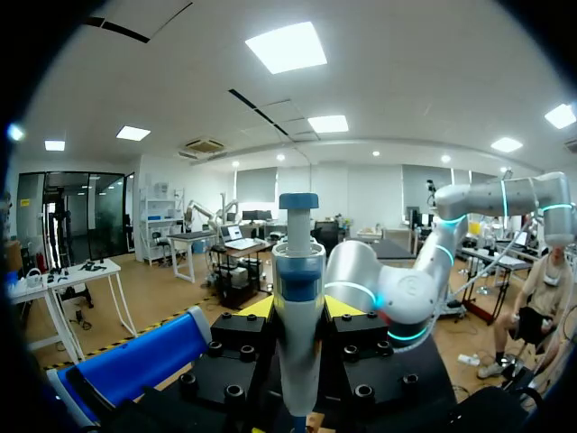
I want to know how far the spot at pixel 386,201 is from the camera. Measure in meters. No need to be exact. 4.85 meters, roughly.
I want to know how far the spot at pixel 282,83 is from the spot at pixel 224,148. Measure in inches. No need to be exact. Around 108 inches.
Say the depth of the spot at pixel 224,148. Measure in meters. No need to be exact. I'd estimate 3.99 meters.
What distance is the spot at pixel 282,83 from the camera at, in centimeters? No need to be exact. The camera is 174 centimeters from the spot at pixel 282,83.
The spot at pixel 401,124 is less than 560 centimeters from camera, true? Yes
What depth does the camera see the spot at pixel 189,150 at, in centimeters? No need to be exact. Roughly 372 centimeters from the viewpoint.
